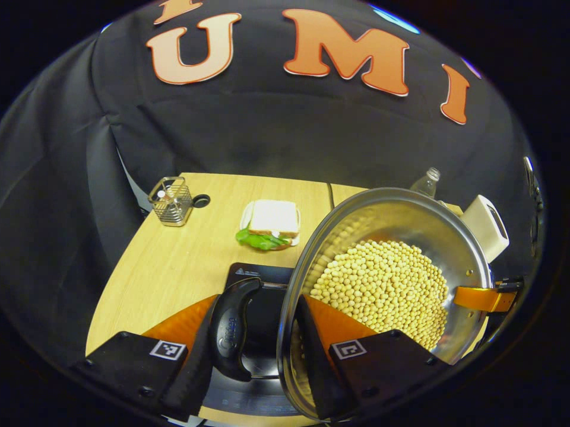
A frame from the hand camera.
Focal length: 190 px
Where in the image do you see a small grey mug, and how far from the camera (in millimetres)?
This photo doesn't show any small grey mug.
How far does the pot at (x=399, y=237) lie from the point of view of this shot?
The camera is 195 mm from the pot at (x=399, y=237).
